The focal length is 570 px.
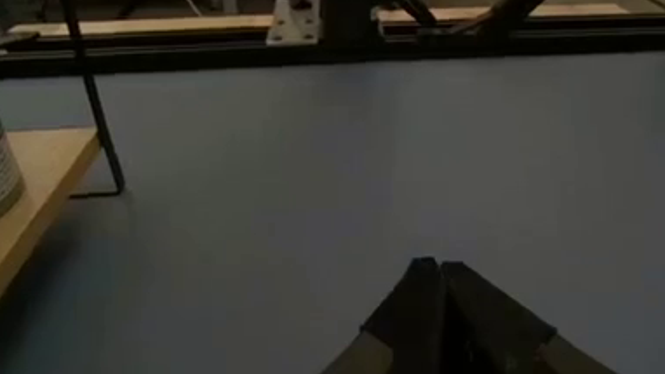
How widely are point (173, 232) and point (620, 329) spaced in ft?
0.795

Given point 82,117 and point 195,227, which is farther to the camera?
point 82,117

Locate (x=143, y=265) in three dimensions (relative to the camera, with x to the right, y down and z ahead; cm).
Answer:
(-9.9, 4.2, 31.1)

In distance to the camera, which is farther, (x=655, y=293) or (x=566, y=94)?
(x=566, y=94)

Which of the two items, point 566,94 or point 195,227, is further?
point 566,94

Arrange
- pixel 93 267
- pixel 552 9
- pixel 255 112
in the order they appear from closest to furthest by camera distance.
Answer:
1. pixel 93 267
2. pixel 255 112
3. pixel 552 9

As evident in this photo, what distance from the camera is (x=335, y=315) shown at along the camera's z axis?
26.8 centimetres

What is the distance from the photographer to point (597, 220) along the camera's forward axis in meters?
0.314

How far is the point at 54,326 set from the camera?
0.278 m

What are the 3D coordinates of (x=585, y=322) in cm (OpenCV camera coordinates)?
(11.8, 6.3, 25.0)

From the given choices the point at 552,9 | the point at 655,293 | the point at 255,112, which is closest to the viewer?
the point at 655,293

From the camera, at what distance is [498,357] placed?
0.067 meters

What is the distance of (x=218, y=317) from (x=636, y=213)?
24.3cm

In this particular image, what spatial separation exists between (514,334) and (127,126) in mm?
427

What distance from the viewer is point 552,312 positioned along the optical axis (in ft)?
0.848

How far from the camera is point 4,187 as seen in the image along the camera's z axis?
11.07 inches

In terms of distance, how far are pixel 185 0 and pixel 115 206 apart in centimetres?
325.5

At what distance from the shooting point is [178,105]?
18.90 inches

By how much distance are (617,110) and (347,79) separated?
0.759 ft

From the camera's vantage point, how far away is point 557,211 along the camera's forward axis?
0.323 meters

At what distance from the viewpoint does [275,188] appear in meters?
0.365

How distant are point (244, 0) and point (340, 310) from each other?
306.3 centimetres

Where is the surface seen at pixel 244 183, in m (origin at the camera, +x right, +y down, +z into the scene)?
(-0.055, -0.002, 0.372)
